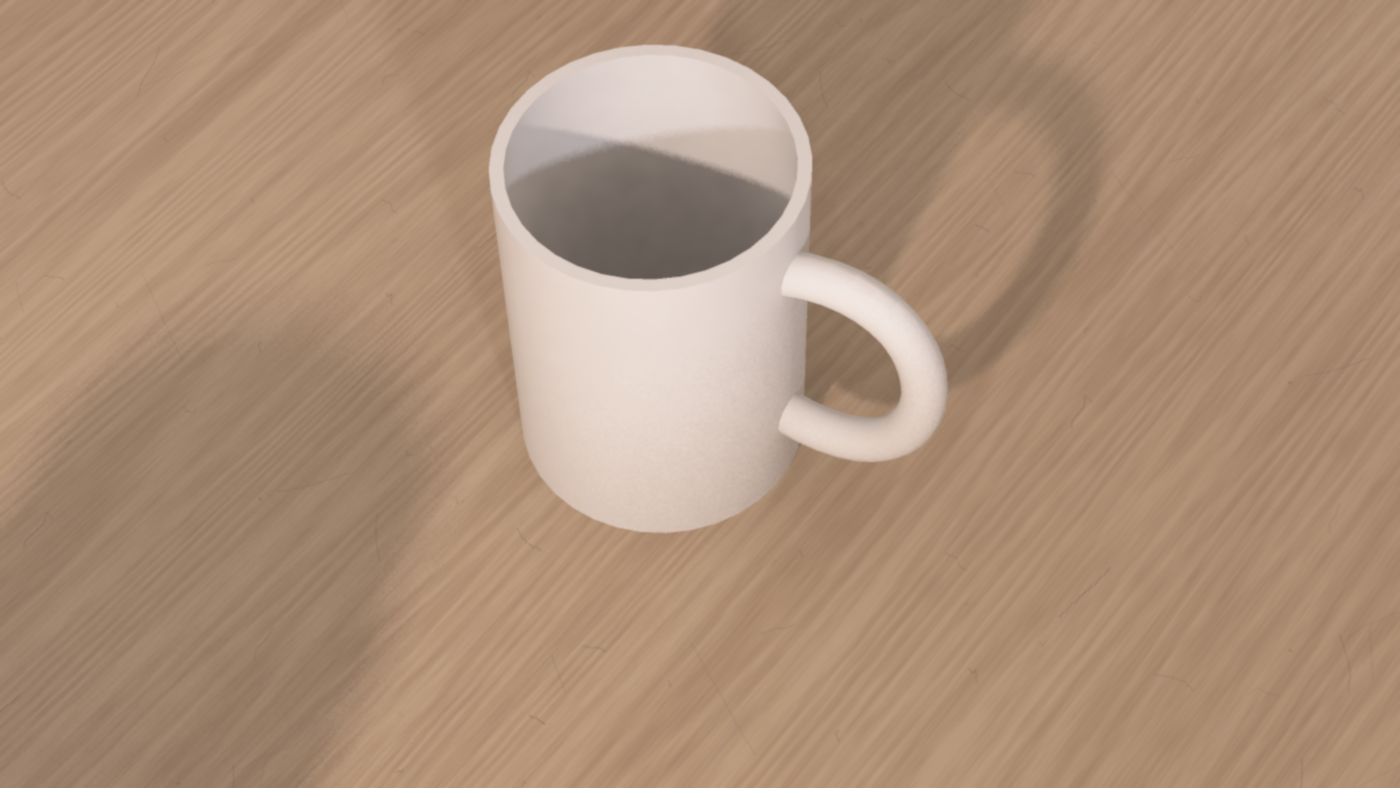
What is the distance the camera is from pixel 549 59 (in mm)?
647

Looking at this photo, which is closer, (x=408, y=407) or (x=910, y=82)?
(x=408, y=407)

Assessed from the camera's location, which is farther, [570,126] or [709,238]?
[709,238]

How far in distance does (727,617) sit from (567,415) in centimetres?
5.9

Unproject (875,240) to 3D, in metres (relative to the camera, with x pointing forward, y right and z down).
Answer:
(0.610, 0.044, -0.038)

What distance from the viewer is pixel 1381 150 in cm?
62.4

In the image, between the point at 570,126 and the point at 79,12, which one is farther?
the point at 79,12

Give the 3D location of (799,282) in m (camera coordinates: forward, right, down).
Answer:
(0.504, 0.021, -0.023)

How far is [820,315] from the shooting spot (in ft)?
1.96

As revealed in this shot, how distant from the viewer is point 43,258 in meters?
0.61

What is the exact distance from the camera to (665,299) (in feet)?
1.60

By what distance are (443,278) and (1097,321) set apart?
0.16 m

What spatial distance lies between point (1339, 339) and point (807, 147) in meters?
0.16

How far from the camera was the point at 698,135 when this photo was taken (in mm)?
543

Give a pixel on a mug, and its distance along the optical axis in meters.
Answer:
[695,350], 0.505 meters

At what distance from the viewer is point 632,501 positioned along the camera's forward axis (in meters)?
0.55

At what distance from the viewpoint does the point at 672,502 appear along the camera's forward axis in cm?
55.0
